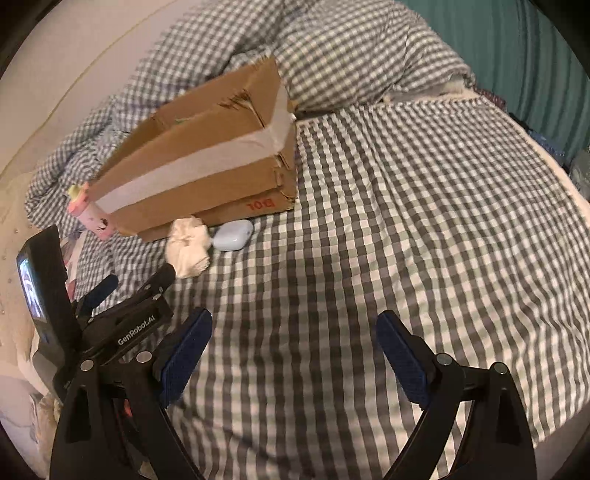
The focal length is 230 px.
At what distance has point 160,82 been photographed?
0.922 feet

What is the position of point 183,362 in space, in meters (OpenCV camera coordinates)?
(-0.047, 0.048, 0.078)

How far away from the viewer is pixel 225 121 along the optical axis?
0.168 metres

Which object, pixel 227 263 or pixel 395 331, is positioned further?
pixel 227 263

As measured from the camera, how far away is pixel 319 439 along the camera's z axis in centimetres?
13.8

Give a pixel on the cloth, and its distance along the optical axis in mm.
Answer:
(188, 247), 256 mm

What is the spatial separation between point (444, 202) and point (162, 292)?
11.89 inches

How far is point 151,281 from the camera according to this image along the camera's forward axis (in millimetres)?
162

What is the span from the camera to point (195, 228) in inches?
10.23

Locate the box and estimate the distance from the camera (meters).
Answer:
(202, 172), 0.209 meters

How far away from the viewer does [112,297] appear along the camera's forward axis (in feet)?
0.972

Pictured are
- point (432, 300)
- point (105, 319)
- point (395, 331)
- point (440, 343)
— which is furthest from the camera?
point (432, 300)

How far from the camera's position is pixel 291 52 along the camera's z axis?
0.271 metres

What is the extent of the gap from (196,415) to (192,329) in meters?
0.160

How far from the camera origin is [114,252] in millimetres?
351

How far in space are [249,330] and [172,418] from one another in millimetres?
143

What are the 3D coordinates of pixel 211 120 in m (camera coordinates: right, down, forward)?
(-0.073, -0.109, 0.165)

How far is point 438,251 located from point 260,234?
200mm

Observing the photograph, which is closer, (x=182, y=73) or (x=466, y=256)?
(x=466, y=256)
